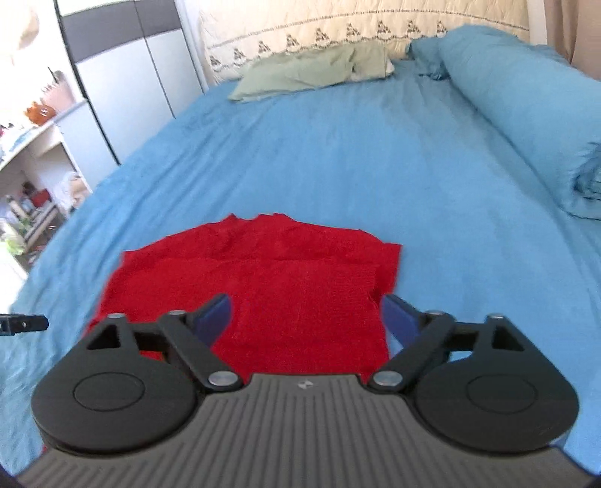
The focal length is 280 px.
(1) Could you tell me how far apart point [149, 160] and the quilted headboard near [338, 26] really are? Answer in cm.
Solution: 102.8 centimeters
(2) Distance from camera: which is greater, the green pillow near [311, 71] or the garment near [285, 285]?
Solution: the green pillow
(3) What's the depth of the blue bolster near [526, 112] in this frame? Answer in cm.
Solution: 34.2 centimeters
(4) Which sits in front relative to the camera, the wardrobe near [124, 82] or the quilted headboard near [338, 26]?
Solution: the wardrobe
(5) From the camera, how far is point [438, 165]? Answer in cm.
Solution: 43.5 centimeters
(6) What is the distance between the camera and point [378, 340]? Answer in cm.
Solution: 24.8 centimeters
